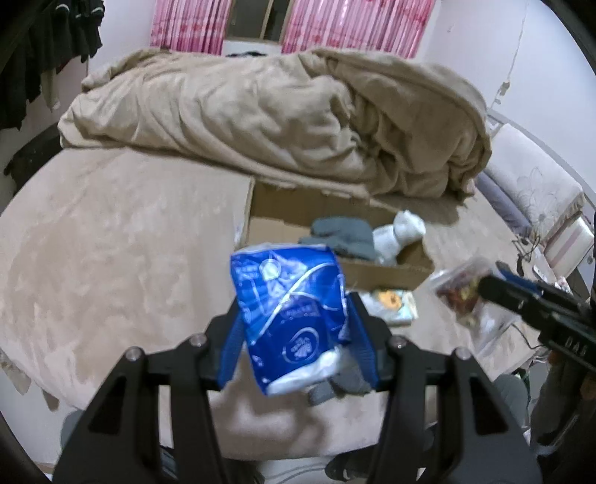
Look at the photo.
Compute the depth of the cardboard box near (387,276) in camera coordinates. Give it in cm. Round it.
26 centimeters

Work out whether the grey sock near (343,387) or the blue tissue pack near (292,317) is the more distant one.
the grey sock

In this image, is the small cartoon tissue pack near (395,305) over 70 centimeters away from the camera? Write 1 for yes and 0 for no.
0

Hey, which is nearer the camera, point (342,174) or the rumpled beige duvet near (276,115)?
the rumpled beige duvet near (276,115)

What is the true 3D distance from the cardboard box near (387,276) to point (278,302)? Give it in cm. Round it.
20 centimeters

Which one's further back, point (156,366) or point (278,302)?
point (278,302)

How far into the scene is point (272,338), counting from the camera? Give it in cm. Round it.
9 centimeters

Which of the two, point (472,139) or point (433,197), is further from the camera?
point (433,197)

